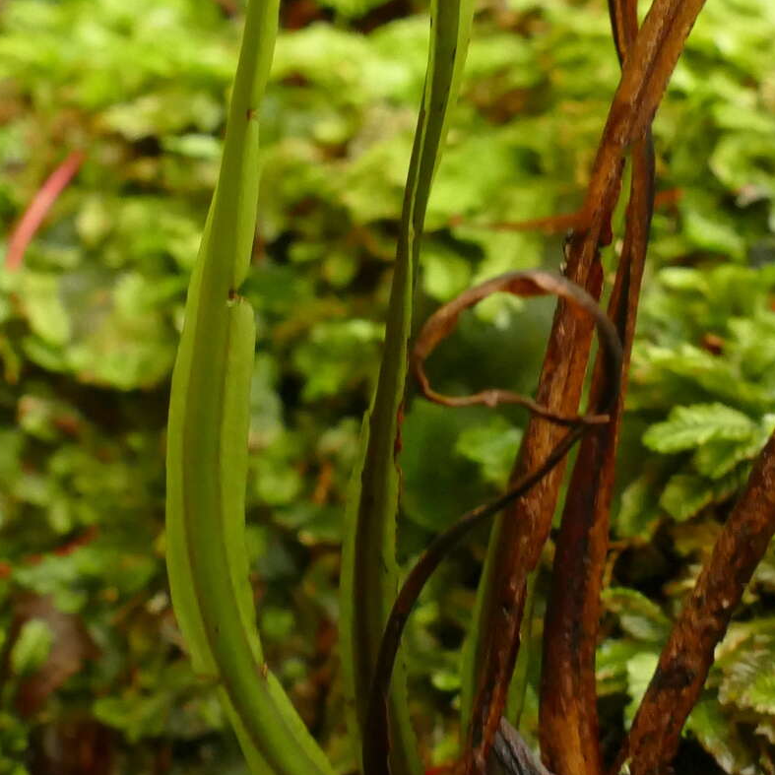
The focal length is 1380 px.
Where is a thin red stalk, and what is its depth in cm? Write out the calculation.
Location: (590, 530)
Opposite edges: (559, 772), (644, 143)
Span in the image = √((644 − 559)² + (772 − 143)²) = 635 px
Physical span ≈ 5.3 cm
Distance from the camera = focal length × physical span / span in the image = 1380 × 5.3 / 635 = 11.5 cm
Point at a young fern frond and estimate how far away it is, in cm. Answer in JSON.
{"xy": [228, 324], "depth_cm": 10.8}
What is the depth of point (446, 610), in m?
0.158
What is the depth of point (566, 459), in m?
0.120
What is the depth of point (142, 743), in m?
0.170
